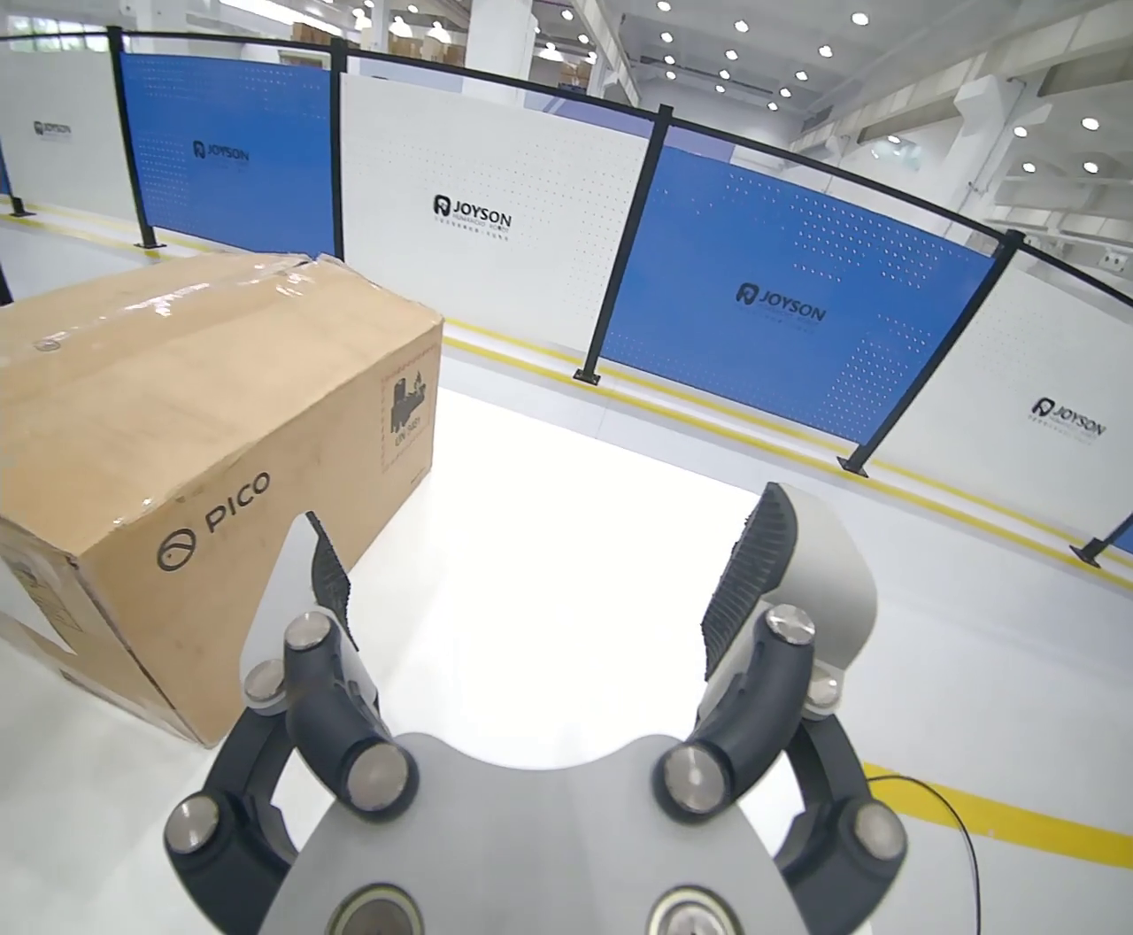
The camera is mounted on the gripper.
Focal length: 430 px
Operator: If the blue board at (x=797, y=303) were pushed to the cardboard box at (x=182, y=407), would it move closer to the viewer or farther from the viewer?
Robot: closer
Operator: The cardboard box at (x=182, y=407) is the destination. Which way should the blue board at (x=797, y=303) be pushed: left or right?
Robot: left
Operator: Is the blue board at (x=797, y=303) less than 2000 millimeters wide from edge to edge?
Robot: yes
